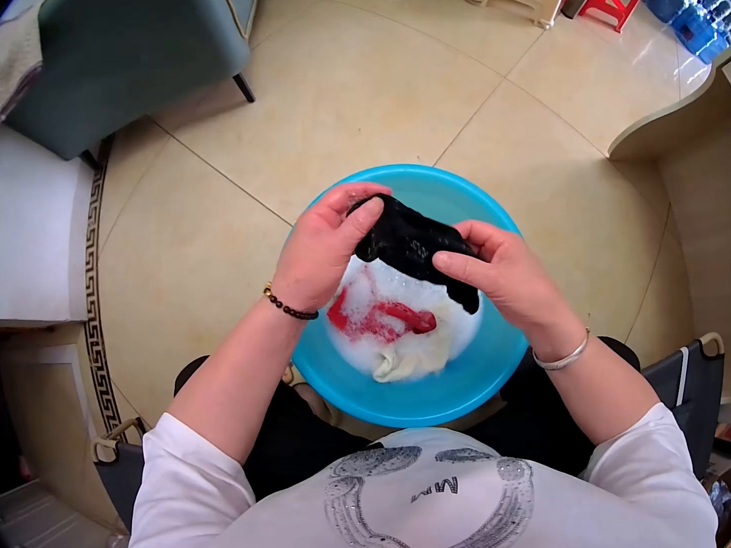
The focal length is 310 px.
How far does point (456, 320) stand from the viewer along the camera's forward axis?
0.50 m

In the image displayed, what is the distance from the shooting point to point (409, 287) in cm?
51.0

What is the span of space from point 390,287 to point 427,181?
189 millimetres

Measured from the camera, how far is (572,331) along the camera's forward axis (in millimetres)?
217

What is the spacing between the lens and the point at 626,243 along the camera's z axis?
694 millimetres

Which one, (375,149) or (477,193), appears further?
(375,149)

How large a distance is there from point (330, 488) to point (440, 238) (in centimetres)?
24.1

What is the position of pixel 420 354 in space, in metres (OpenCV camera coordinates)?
(0.091, 0.135, 0.501)

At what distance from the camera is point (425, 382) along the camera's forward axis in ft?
1.55

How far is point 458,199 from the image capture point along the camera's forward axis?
41.4cm

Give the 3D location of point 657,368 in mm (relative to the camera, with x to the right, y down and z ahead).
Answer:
(615, 205, 412)

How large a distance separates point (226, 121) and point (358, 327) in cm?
79.9

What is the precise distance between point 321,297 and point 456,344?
32.3cm

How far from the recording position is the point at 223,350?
240 millimetres

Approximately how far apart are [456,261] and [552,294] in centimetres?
8.5

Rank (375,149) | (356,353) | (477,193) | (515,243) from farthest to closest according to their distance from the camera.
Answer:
1. (375,149)
2. (356,353)
3. (477,193)
4. (515,243)

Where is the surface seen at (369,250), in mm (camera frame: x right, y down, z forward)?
(4, -20, 265)

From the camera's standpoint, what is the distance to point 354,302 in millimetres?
509

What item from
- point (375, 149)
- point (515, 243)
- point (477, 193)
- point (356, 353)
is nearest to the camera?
point (515, 243)

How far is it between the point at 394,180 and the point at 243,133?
26.02 inches

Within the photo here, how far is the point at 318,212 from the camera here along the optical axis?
262mm

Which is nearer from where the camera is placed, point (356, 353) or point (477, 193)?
point (477, 193)
